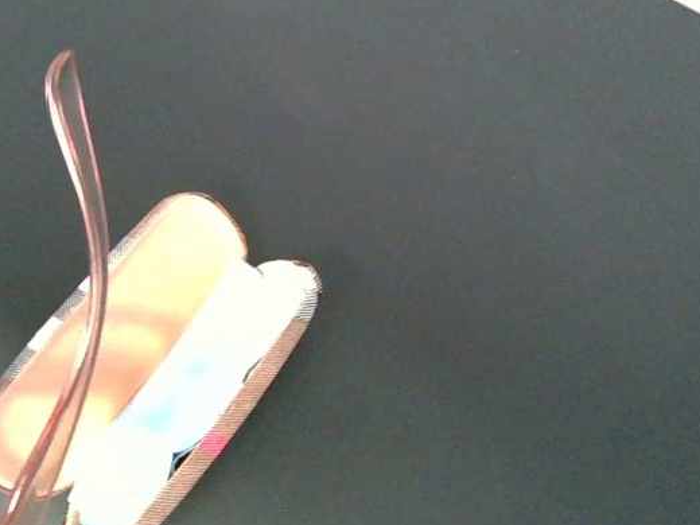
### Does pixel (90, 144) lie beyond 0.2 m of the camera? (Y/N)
Y

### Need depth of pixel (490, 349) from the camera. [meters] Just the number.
0.315

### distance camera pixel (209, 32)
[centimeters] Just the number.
37.0

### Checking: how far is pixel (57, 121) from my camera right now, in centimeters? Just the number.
32.9

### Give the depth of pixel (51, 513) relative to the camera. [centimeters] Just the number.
25.4

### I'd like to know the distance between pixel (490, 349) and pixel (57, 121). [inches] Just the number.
11.0

